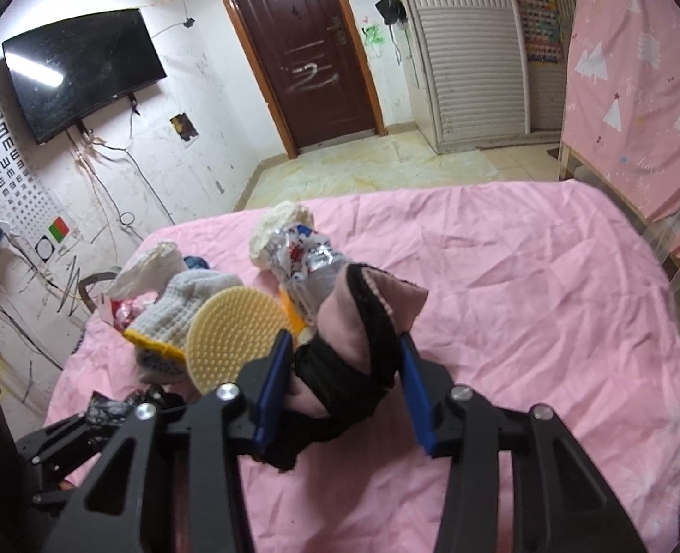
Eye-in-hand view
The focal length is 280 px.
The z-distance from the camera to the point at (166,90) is 1.182 m.
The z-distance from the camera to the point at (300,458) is 0.118 m.
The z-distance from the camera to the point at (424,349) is 0.142 m.
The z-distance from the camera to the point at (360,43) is 1.635 m.
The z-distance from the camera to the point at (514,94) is 1.346 m.
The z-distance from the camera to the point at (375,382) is 0.106 m.
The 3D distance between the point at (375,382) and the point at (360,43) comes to 2.388 m.
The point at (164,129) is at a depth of 1.199 m.
